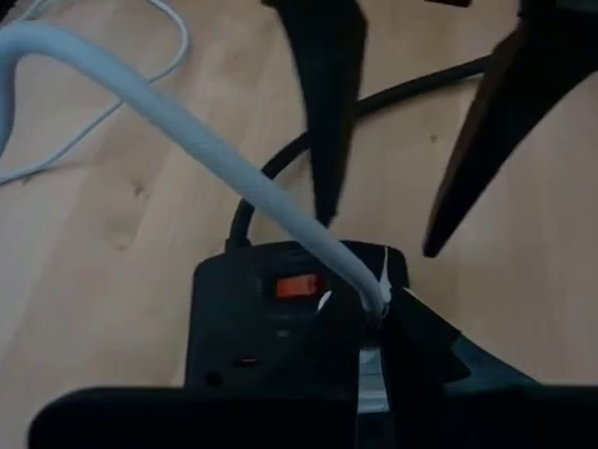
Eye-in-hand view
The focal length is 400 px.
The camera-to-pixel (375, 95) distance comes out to 214 millimetres.
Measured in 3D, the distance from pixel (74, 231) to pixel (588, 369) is 240 millimetres.
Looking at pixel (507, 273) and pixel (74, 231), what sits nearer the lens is pixel (507, 273).
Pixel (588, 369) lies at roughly 154 millimetres from the camera.
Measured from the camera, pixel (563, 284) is 168 millimetres away.
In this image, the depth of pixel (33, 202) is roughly 214 millimetres.
